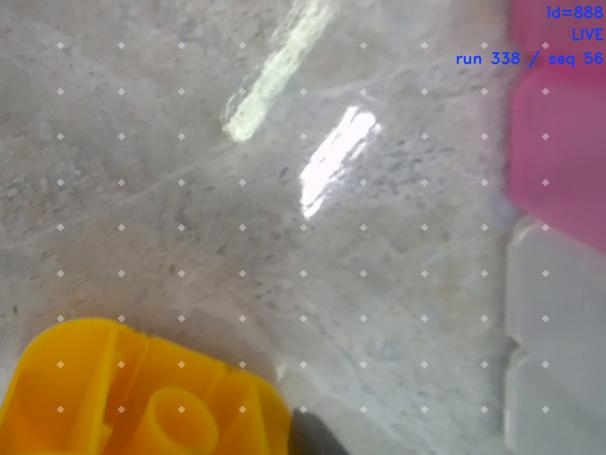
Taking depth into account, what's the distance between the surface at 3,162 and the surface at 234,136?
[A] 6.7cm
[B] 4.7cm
B
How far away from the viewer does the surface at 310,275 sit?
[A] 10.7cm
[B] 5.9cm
A
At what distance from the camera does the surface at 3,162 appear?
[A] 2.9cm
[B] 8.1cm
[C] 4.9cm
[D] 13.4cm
B
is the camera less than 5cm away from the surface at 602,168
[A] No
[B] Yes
A
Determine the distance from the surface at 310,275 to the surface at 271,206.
1.7cm
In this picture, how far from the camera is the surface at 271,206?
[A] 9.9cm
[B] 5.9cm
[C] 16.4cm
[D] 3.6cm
A
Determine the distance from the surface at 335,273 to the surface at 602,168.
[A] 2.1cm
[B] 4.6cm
B
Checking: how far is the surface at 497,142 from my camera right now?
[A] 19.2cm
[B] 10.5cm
B
